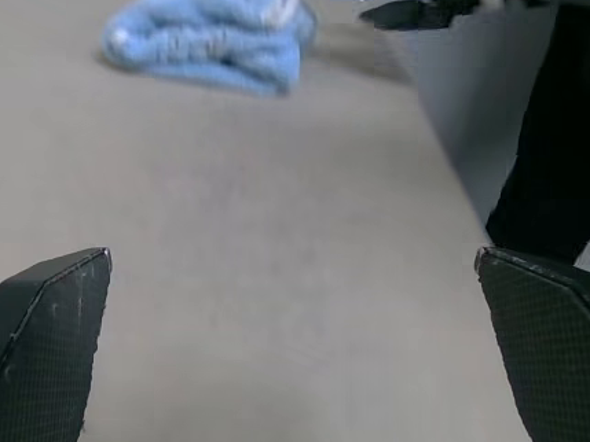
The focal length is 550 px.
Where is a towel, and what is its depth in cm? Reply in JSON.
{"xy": [206, 28], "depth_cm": 40.6}
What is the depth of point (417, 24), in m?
0.44
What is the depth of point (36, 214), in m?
0.26
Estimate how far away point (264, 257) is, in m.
0.24
